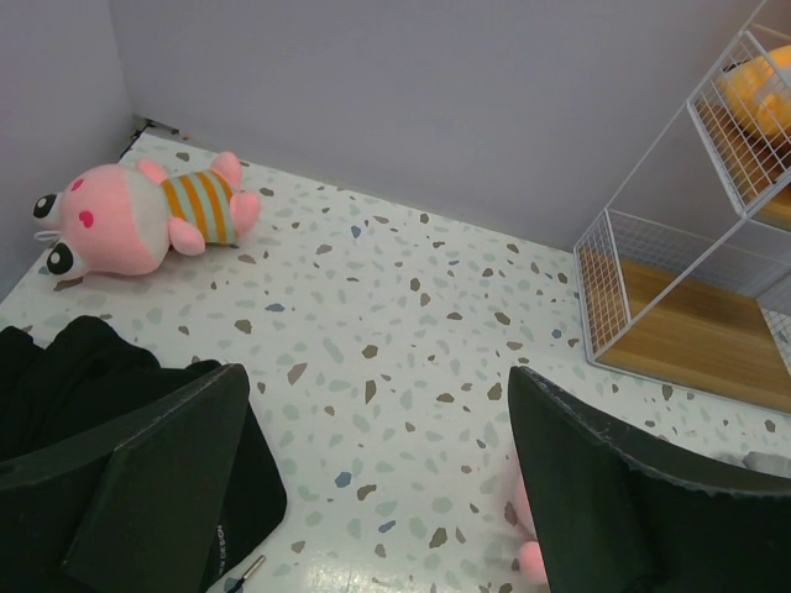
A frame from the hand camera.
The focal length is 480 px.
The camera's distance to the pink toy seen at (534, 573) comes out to 15.4 in.
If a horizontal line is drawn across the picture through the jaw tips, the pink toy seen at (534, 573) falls below it.
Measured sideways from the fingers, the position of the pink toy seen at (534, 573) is 4.6 in to the right.
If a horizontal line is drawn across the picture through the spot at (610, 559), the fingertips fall above it.
